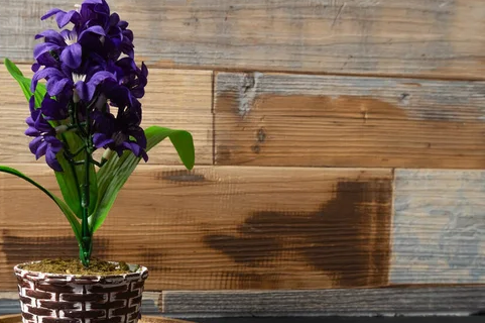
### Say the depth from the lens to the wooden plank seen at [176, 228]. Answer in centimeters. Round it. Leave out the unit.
90

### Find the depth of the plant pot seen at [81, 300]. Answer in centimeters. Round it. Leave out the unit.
66

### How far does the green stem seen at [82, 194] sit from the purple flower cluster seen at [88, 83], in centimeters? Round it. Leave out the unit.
9

